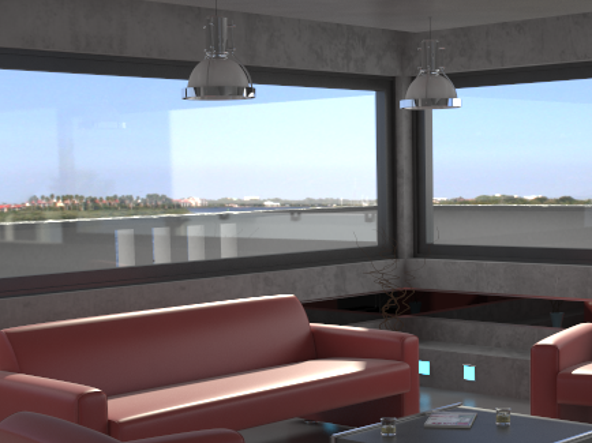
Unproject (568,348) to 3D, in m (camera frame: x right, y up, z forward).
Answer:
(1.62, -0.75, 7.09)

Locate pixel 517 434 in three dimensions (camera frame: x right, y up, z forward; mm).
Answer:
(1057, -1013, 5677)

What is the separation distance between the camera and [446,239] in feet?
32.6

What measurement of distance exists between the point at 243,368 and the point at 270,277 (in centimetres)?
152

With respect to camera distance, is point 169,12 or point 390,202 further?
point 390,202

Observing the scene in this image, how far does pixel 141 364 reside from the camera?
22.7 feet

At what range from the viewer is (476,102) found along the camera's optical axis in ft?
31.7

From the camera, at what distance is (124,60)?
802cm

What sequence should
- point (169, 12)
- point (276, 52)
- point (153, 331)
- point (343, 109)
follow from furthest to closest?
point (343, 109)
point (276, 52)
point (169, 12)
point (153, 331)

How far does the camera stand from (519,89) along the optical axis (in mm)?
9374

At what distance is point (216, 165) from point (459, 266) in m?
2.21

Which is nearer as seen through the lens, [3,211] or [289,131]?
[3,211]

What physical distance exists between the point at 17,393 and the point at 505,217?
185 inches

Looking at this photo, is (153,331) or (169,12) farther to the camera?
(169,12)

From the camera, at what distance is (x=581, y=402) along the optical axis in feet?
22.3

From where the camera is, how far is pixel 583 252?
8.96 m

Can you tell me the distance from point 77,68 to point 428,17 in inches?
88.1

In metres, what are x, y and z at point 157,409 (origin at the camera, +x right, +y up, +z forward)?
(-0.69, -0.94, 6.03)

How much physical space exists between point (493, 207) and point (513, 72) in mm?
1066

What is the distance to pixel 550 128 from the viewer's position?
362 inches

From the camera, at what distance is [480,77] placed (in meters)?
9.56

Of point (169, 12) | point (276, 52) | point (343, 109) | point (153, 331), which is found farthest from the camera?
point (343, 109)

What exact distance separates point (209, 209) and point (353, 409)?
187 cm
